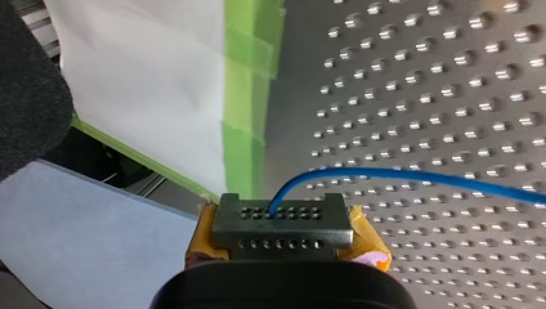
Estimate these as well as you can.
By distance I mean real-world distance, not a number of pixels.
<question>distance from the spot at pixel x=527, y=187 to the spot at pixel x=416, y=161?</question>
<answer>62 mm.</answer>
<question>Along the viewing direction, how far away is the spot at pixel x=171, y=142?</question>
<answer>412 mm.</answer>
<question>If you measured straight from the spot at pixel x=88, y=144 to the spot at pixel x=493, y=198 with a ruler, what would you get?</question>
<answer>836 mm.</answer>
<question>How much distance separates the camera from the spot at pixel x=150, y=173?</question>
<answer>1000 mm.</answer>
